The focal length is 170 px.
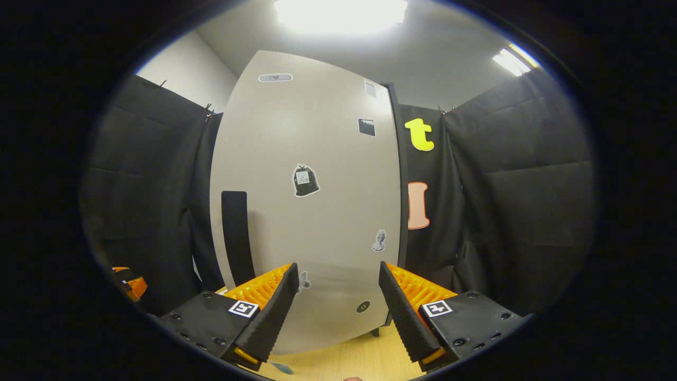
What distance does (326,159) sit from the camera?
262 millimetres

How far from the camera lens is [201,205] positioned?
77.2cm

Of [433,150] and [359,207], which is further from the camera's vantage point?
[433,150]

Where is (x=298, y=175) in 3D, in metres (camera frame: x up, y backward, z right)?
(0.031, -0.238, -0.059)

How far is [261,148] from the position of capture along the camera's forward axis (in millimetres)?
209

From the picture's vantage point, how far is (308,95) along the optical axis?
246 mm

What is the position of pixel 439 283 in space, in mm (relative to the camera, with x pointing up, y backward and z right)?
(-650, -808, 646)

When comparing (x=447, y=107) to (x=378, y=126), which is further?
(x=447, y=107)

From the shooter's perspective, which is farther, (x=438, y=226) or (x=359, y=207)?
(x=438, y=226)

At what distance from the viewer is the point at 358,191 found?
0.293 m

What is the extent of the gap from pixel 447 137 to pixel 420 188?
492 mm

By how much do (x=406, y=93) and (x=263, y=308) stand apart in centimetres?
142.7

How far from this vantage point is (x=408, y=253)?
0.868 metres

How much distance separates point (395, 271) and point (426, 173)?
962 millimetres

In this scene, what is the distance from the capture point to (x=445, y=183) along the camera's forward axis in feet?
2.991

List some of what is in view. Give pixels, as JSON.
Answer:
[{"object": "black handle strip", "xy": [234, 235]}]

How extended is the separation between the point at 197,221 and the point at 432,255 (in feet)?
4.799

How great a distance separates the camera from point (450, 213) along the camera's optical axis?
0.883 m
